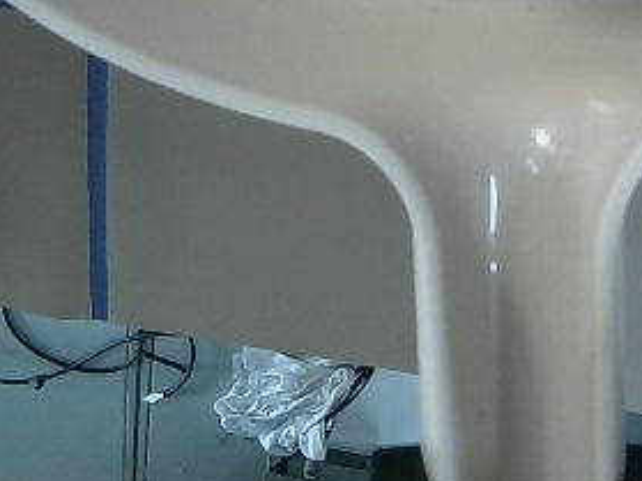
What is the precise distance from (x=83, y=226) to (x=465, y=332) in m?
0.52

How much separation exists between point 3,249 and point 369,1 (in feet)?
1.69

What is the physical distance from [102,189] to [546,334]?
50.1cm

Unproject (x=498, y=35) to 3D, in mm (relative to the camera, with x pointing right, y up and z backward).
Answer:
(31, 36, -186)

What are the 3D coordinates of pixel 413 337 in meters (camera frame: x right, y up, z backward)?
(0.059, -0.061, -0.691)

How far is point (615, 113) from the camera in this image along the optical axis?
0.515 ft

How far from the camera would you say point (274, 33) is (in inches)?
7.21

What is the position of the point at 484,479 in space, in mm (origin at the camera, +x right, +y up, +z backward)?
(23, -33, -150)

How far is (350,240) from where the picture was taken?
0.63 m

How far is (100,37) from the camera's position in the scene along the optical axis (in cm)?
16.0

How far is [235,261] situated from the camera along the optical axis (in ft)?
2.16

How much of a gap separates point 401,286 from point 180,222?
13.7cm

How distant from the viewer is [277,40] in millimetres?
180

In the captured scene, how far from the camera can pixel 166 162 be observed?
604mm

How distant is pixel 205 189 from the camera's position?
61.6cm

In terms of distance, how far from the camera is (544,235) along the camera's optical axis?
0.15m

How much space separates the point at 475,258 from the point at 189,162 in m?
0.46
